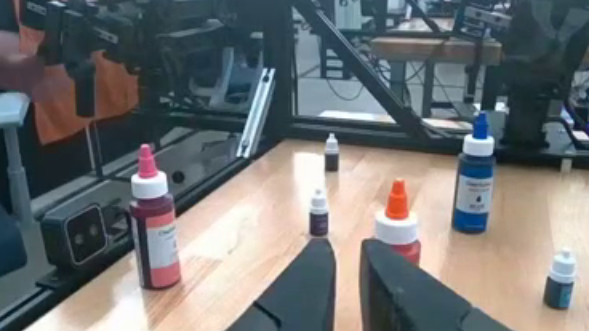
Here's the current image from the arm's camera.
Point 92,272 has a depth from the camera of 447 mm.
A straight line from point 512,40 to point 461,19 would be 60 mm long.
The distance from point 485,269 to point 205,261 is 248 mm.
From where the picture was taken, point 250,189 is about 627 mm away.
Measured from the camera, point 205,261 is 467 mm away.
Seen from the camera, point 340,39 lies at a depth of 744 mm.
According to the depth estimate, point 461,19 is 552 mm from the camera.
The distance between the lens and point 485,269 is 447 mm.
